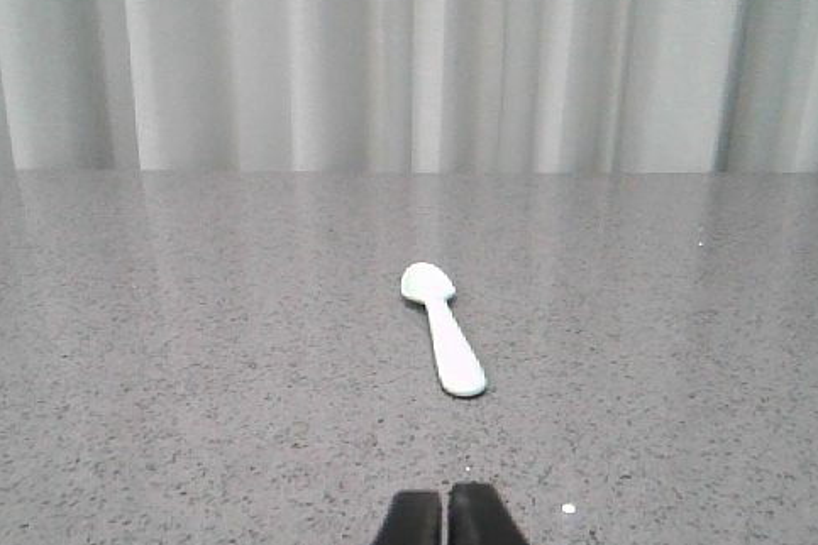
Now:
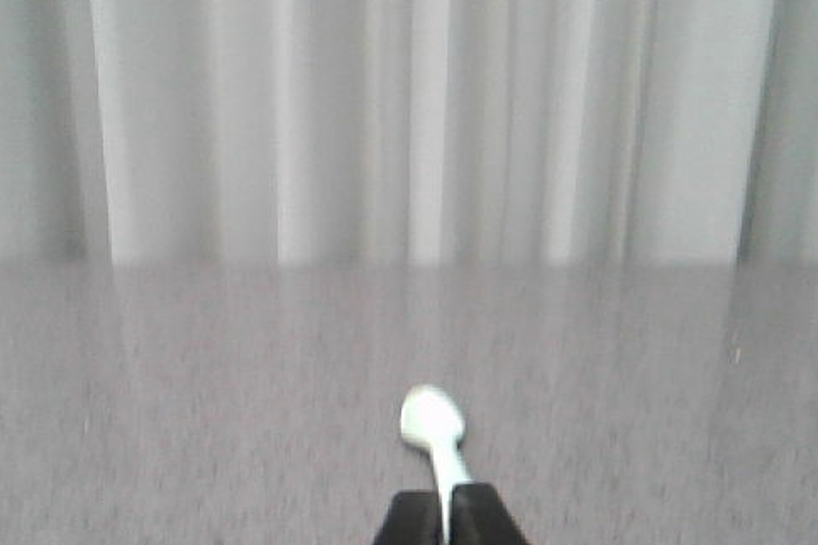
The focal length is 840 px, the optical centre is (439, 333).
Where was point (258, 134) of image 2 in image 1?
[272, 51]
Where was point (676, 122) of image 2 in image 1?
[662, 38]
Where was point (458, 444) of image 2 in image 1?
[448, 301]
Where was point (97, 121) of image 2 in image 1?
[124, 37]
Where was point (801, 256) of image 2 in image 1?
[778, 166]
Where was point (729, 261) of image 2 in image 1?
[706, 172]
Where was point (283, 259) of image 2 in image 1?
[297, 168]
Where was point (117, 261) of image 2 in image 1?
[146, 168]
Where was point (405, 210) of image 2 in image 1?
[409, 123]
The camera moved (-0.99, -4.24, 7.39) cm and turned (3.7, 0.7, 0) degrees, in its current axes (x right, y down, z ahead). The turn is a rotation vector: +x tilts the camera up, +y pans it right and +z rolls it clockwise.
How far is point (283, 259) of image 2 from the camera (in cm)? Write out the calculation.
In image 1: (297, 168)
Lens distortion: small
Without the rotation = (297, 168) rotated by (-3.7, -0.7, 0) degrees = (288, 223)
Disparity in y = 223 − 259 = -36 px
Pixels from centre = 223 − 333 = -110 px
Depth = (focal length × move down − pixels from centre × move ahead) / disparity = (840 × (-4.24) − (-110) × 7.39) / (-36) = (-3561.6 − (-812.9)) / (-36) = -2748.7 / (-36) = 76.4 cm
